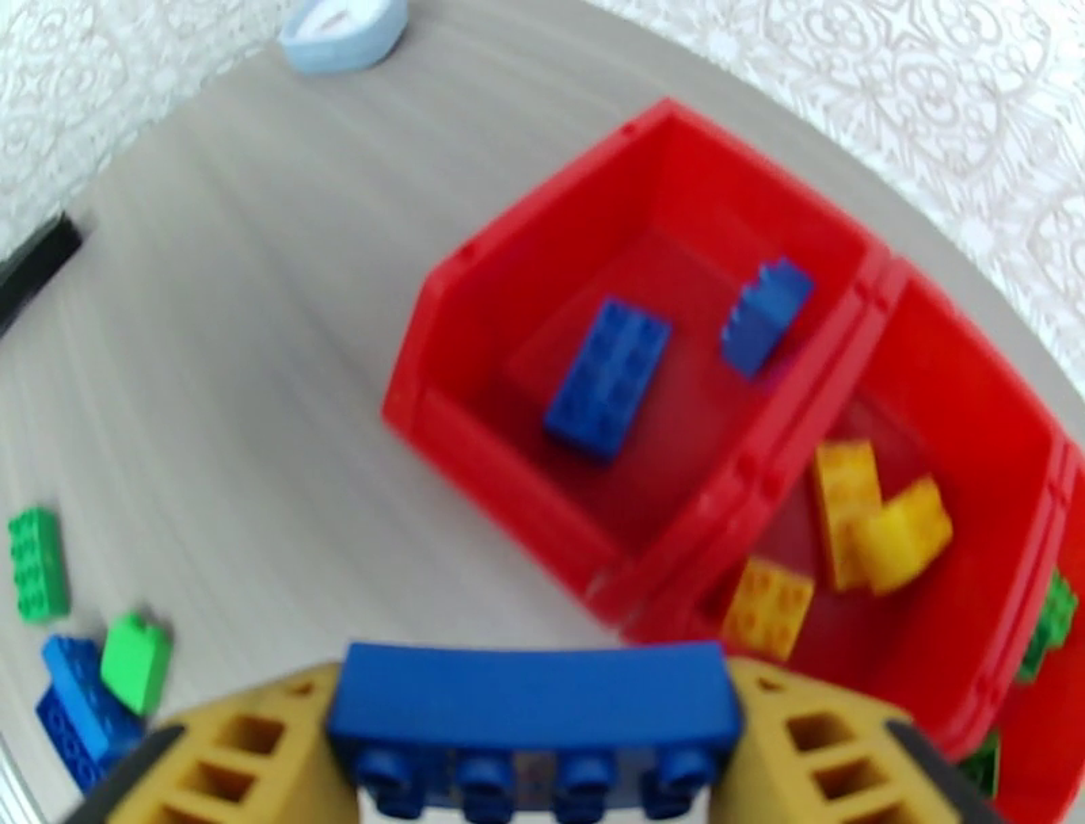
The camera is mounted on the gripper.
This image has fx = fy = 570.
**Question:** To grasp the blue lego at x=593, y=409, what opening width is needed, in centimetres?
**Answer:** 3.1 cm

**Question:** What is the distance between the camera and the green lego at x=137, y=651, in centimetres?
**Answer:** 19.1 cm

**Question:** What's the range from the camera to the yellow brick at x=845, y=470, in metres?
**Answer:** 0.223 m

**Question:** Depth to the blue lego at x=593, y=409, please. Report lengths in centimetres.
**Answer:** 22.7 cm

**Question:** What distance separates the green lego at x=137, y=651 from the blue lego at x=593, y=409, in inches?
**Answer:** 9.4 in

